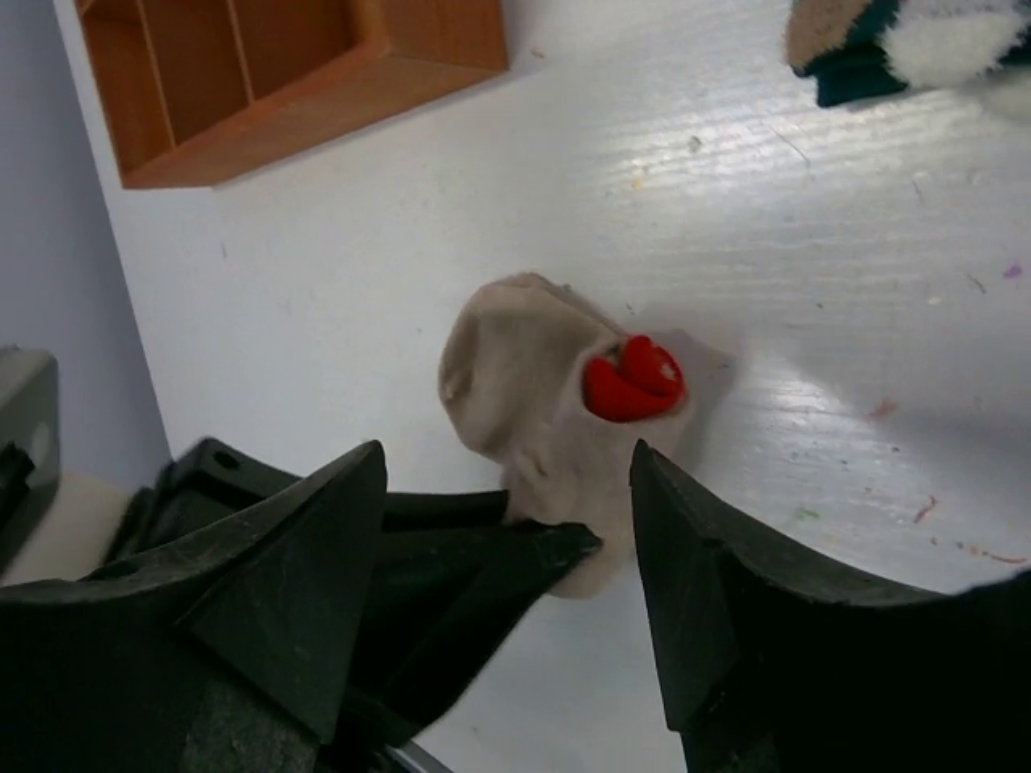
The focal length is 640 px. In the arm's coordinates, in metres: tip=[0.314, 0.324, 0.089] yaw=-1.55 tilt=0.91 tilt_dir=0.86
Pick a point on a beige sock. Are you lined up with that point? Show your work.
Beige sock: pixel (524, 338)
Where the gripper would land if lowered straight down: (624, 410)
Gap right in the picture ≈ -0.056 m
Gap up in the picture ≈ 0.008 m
Picture right, in the arm's axes = (cos(yaw), sin(yaw)) = (cos(-1.55), sin(-1.55)) = (0.021, -1.000)
Picture up, in the arm's axes = (-sin(yaw), cos(yaw)) = (1.000, 0.021)
Move = gap right × picture right + gap up × picture up = -0.056 × (0.021, -1.000) + 0.008 × (1.000, 0.021) = (0.007, 0.056) m
Goal = tip + move = (0.314, 0.324) + (0.007, 0.056) = (0.321, 0.380) m
Distance to move = √(0.007² + 0.056²) = 0.056 m
Lined up (within 0.02 m)? 0.056 ≥ 0.02, so no
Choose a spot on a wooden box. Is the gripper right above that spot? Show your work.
Wooden box: pixel (216, 87)
Where the gripper would land if lowered straight down: (624, 410)
Gap right in the picture ≈ -0.242 m
Gap up in the picture ≈ 0.105 m
Picture right, in the arm's axes = (cos(yaw), sin(yaw)) = (cos(-1.55), sin(-1.55)) = (0.021, -1.000)
Picture up, in the arm's axes = (-sin(yaw), cos(yaw)) = (1.000, 0.021)
Move = gap right × picture right + gap up × picture up = -0.242 × (0.021, -1.000) + 0.105 × (1.000, 0.021) = (0.100, 0.244) m
Goal = tip + move = (0.314, 0.324) + (0.100, 0.244) = (0.414, 0.568) m
Distance to move = √(0.100² + 0.244²) = 0.264 m
Lined up (within 0.02 m)? 0.264 ≥ 0.02, so no
